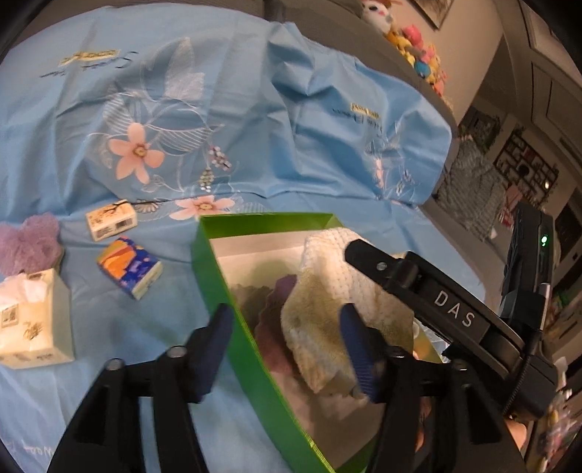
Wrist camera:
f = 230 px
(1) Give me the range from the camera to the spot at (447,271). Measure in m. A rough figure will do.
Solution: 0.47 metres
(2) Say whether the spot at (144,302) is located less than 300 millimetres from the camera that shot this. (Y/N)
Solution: Y
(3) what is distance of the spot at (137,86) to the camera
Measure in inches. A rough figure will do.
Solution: 8 inches
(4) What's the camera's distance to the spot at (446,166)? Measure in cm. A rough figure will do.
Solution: 91 centimetres
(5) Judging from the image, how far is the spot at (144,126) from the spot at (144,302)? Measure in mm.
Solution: 234 millimetres
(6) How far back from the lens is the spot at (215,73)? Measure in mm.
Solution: 253 millimetres
